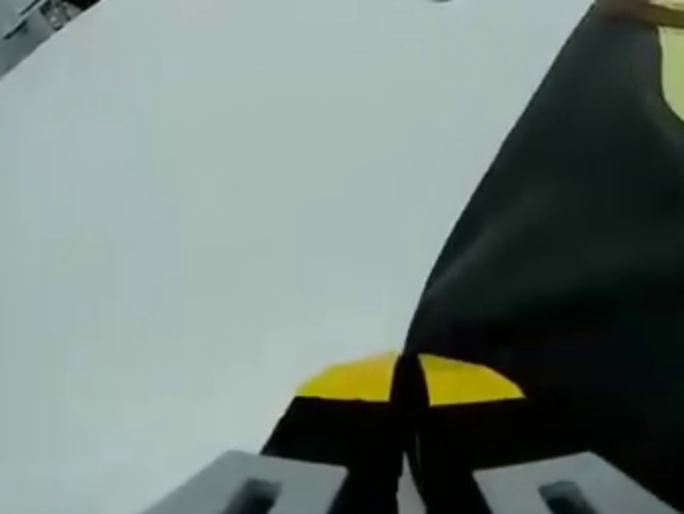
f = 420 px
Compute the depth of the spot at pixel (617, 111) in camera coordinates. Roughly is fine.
about 6 inches

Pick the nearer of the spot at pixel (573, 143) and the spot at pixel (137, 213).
the spot at pixel (573, 143)

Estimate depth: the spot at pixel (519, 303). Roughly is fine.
about 5 inches

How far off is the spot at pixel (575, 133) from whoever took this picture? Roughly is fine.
about 6 inches

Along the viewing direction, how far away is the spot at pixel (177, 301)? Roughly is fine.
about 7 inches

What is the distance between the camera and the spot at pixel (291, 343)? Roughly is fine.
about 6 inches

